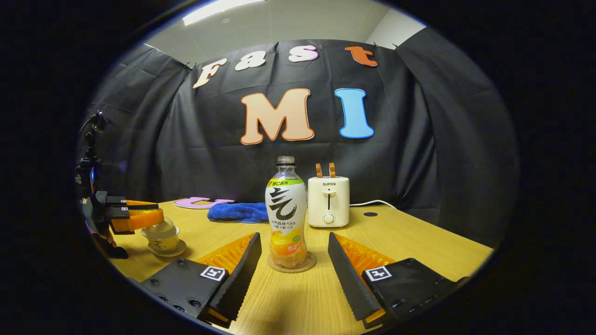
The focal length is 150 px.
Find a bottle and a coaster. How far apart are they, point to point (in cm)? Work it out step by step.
Bottle: pixel (286, 213), depth ≈ 19.9 cm
Coaster: pixel (290, 269), depth ≈ 21.5 cm
Gap across the image ≈ 13.2 cm
Depth gap = 21.5 - 19.9 = 1.6 cm
Total distance = √(gap across the image² + depth gap²) = √(13.2² + 1.6²) = 13.3 cm
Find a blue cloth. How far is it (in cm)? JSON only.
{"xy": [237, 211], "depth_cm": 46.7}
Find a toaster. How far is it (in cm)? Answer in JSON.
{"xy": [328, 201], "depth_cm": 42.0}
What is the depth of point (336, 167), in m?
0.685
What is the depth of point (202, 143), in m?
0.817
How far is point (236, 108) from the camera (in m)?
0.768
